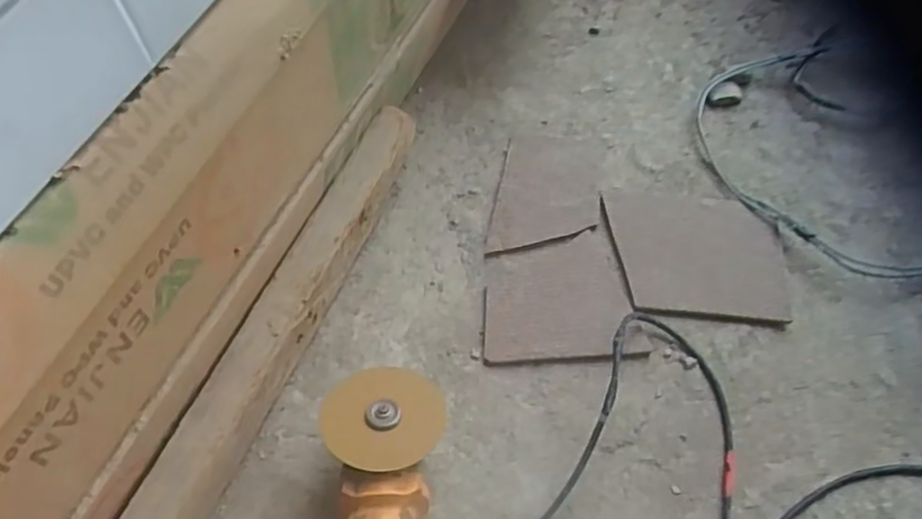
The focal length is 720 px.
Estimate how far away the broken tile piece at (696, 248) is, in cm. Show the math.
Edges: (602, 195), (791, 320)
True size ≈ 23.8 cm
Apparent size = √((791 − 602)² + (320 − 195)²) = 227 px
Distance = focal length × true size ÷ apparent size = 720 × 23.8 ÷ 227 = 75.5 cm
